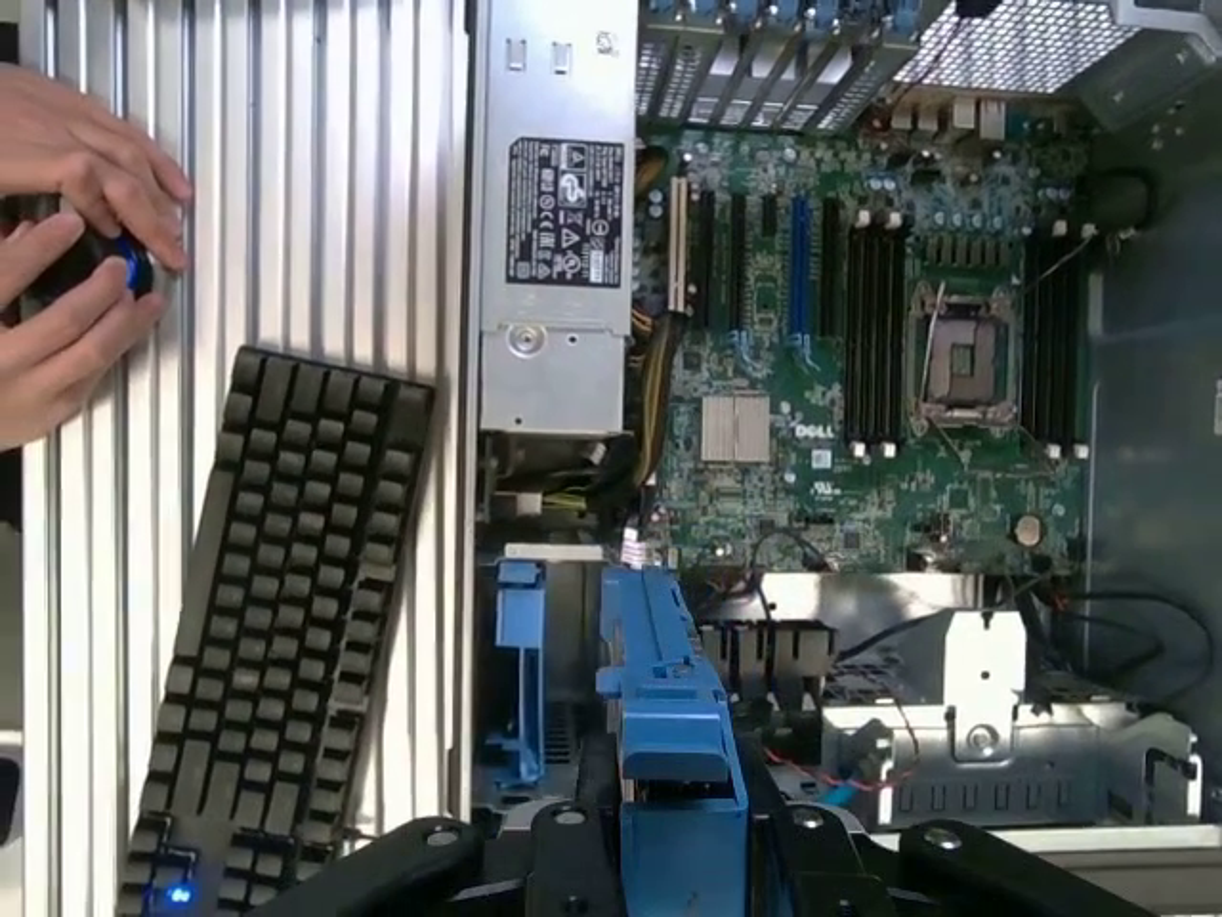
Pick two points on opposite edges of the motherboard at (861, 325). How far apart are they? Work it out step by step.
Real size ~ 28.9 cm
Opposite edges: (861, 136), (861, 570)
Size in pixels = 570 - 136 = 434 px
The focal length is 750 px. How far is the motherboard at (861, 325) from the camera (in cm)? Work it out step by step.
Depth = focal length * real size / size in pixels = 750 * 28.9 / 434 = 49.9 cm
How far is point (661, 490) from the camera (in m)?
0.490
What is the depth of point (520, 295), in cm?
33.2
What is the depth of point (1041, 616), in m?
0.520
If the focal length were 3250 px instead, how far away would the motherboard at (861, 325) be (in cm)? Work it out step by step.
Depth = focal length * real size / size in pixels = 3250 * 28.9 / 434 = 216.4 cm
